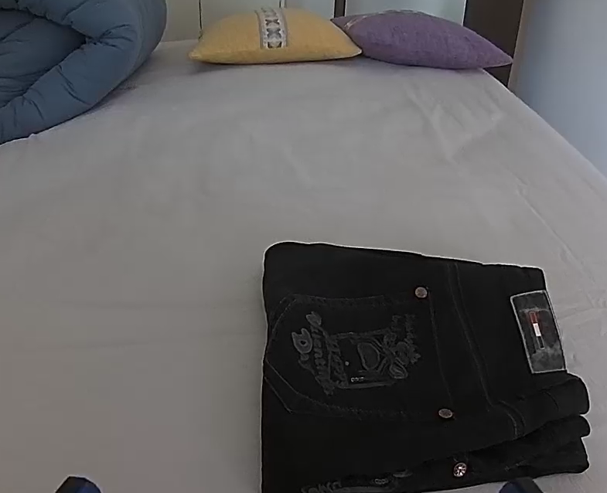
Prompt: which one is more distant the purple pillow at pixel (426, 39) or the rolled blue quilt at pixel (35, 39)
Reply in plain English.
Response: As for the purple pillow at pixel (426, 39) and the rolled blue quilt at pixel (35, 39), the farther away is the purple pillow.

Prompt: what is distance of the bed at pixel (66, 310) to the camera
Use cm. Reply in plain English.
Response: Seen from the camera, the bed at pixel (66, 310) lies at a depth of 42.2 cm.

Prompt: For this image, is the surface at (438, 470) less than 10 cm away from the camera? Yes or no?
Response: no

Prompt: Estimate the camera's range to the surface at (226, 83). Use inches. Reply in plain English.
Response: From the viewpoint of this photo, the surface at (226, 83) is 40.5 in away.

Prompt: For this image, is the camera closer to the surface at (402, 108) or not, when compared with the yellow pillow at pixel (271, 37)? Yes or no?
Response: yes

